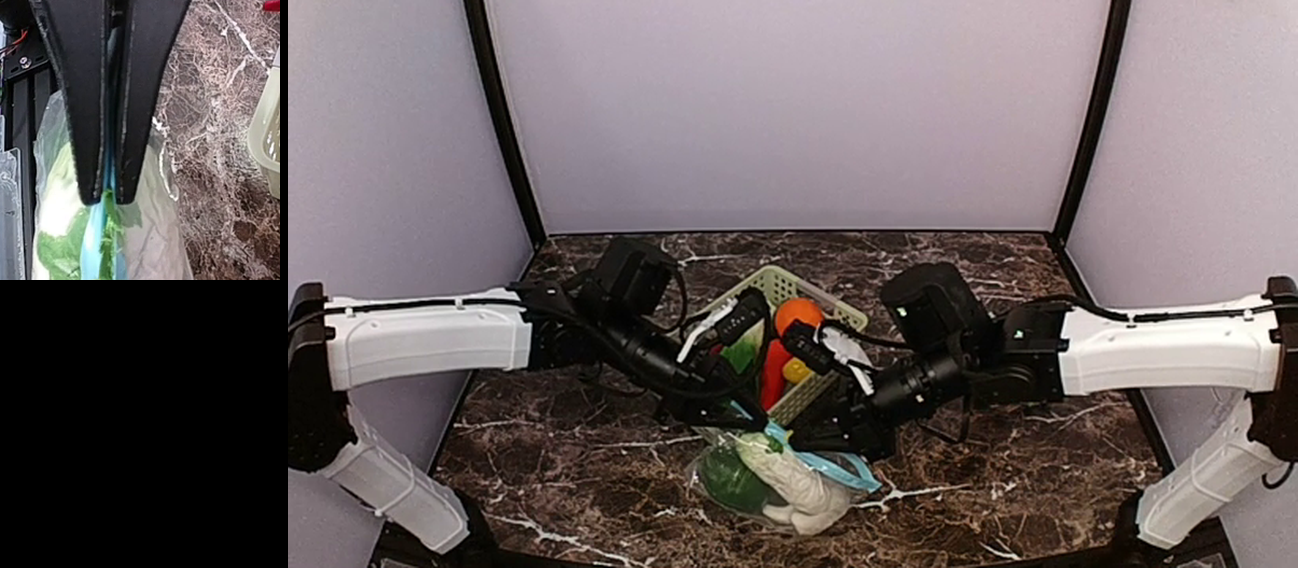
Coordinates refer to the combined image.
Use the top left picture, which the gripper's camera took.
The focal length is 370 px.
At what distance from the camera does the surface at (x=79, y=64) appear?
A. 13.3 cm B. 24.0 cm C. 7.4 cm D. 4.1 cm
C. 7.4 cm
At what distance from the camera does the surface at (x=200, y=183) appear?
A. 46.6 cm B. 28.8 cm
B. 28.8 cm
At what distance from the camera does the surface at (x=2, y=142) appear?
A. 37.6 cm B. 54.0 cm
A. 37.6 cm
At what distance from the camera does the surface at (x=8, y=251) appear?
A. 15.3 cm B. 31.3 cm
B. 31.3 cm
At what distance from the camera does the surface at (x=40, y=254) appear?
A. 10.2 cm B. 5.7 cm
A. 10.2 cm
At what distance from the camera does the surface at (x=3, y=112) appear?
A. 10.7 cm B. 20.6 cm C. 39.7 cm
C. 39.7 cm
